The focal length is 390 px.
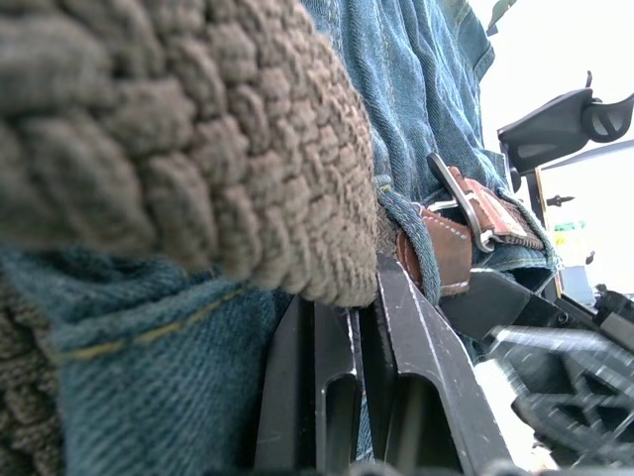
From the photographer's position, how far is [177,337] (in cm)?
5.8

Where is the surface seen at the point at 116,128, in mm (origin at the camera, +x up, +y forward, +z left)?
(11, 41, 21)

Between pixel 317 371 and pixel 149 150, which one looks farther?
pixel 317 371

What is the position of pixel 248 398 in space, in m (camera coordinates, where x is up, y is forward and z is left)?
(-0.027, 0.067, 0.012)

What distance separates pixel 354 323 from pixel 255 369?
0.02 m

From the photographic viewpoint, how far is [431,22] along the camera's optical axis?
23.7cm

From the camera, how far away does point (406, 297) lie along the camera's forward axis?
0.239 ft

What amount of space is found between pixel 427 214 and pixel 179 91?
0.10 meters

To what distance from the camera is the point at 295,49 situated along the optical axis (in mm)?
56

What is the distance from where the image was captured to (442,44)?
26.4cm

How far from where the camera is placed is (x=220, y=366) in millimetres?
65

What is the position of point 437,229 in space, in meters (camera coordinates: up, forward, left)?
(0.003, 0.131, -0.041)

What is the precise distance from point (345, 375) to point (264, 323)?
19mm

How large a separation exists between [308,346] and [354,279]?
0.01 m

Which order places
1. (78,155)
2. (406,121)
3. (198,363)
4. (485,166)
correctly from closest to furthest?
(78,155) < (198,363) < (406,121) < (485,166)

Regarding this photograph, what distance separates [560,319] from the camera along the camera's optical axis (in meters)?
0.14

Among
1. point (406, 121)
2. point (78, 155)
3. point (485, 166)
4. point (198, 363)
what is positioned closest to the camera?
point (78, 155)

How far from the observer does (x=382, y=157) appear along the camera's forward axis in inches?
5.14

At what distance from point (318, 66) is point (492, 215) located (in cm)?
11.9

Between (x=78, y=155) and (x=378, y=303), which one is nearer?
(x=78, y=155)

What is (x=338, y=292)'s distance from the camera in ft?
0.21
